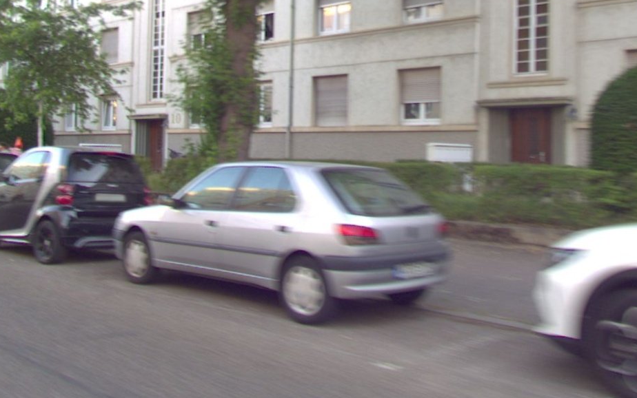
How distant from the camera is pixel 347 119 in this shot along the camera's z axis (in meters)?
22.5

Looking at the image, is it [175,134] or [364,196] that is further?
[175,134]

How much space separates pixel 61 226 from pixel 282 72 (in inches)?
641

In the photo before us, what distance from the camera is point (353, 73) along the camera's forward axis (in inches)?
867

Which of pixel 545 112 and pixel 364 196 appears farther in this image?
pixel 545 112

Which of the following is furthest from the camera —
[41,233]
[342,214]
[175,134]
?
[175,134]

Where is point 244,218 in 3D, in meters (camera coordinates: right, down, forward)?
(-0.69, 0.17, 6.51)

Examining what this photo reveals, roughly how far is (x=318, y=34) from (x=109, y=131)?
44.3 feet

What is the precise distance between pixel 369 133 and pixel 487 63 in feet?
14.7

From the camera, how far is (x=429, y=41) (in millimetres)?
19984

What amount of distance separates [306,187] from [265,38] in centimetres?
796

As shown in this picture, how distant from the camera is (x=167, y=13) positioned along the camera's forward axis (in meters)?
29.0

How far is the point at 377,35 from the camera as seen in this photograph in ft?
69.9

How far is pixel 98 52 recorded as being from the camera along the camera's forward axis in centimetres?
1878

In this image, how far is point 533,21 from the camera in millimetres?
20508

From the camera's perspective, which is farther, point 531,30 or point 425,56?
point 425,56

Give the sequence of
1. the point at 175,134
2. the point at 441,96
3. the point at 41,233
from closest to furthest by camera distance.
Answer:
1. the point at 41,233
2. the point at 441,96
3. the point at 175,134

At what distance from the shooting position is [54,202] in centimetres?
895

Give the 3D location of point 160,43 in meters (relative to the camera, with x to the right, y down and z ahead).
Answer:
(-7.00, -6.68, 29.97)

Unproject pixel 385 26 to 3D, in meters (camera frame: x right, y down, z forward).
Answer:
(2.11, -5.22, 21.07)

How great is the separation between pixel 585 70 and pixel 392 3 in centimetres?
649

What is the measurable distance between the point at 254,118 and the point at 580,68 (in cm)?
876

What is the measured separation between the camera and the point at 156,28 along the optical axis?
30216mm
